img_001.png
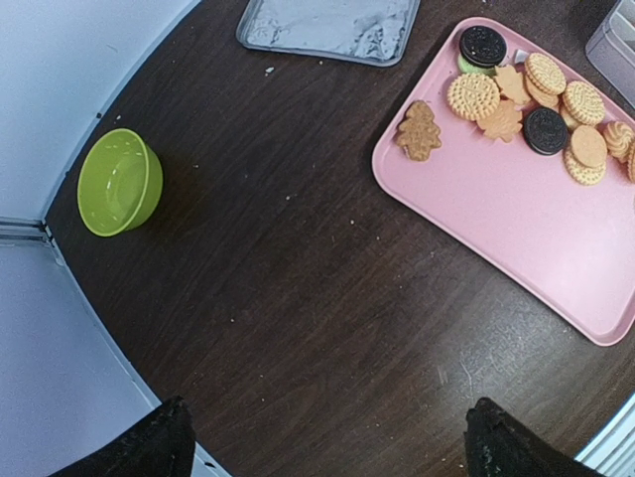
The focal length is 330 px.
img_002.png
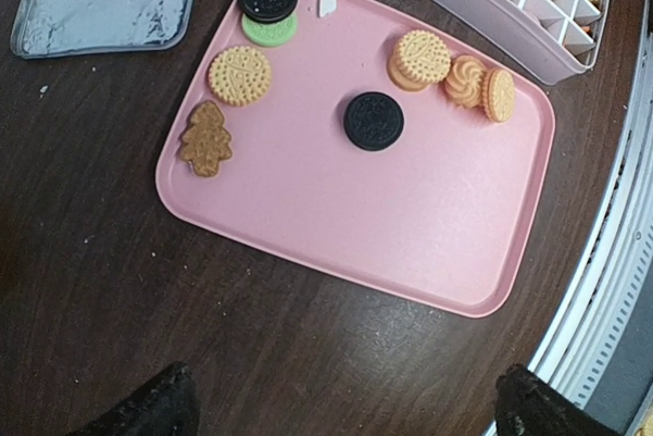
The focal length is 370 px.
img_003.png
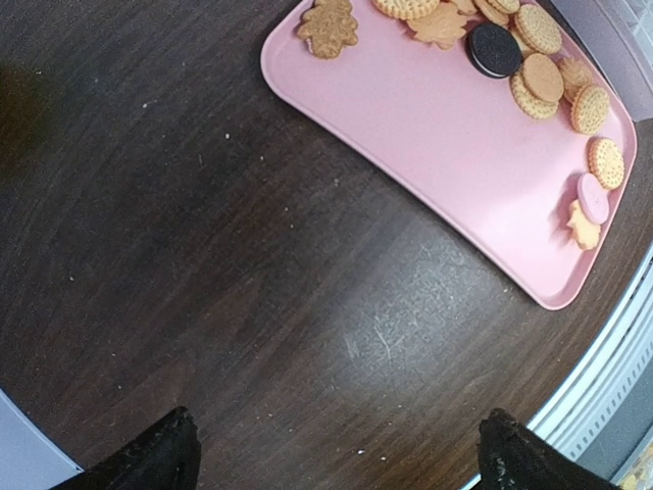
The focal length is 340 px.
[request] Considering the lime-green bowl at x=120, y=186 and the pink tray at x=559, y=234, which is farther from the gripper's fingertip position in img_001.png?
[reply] lime-green bowl
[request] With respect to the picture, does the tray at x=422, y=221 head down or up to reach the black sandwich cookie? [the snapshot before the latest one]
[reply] up
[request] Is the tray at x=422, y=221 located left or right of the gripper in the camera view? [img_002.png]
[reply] right
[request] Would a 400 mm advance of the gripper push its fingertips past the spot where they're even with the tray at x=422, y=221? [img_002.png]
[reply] Yes
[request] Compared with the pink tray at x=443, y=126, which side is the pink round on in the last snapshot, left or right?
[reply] right
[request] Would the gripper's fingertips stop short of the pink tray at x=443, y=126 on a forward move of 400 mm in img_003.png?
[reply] No
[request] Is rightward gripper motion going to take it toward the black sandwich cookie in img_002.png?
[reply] Yes
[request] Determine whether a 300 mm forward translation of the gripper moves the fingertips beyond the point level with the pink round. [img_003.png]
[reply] Yes
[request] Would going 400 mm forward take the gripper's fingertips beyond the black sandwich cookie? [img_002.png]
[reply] Yes
